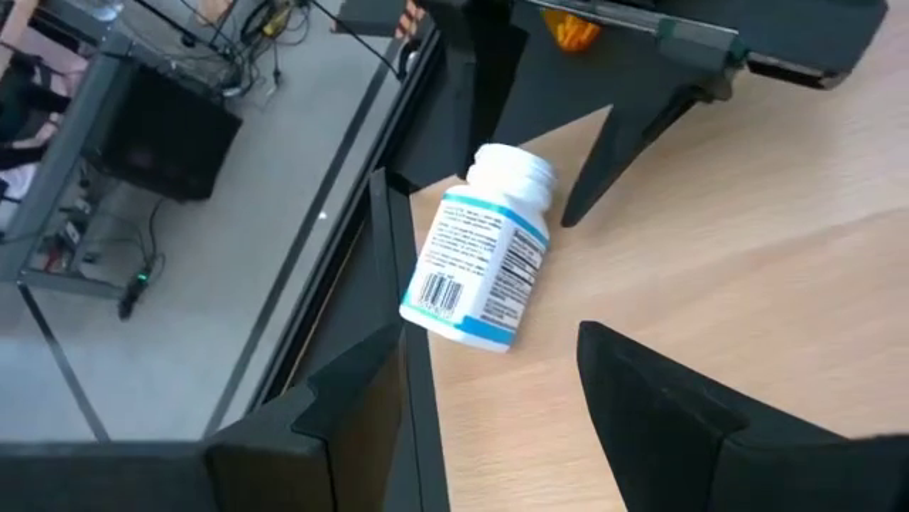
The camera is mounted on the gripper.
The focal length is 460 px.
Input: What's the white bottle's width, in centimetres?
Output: 4.9
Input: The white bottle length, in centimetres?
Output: 8.0
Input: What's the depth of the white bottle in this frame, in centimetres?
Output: 18.0
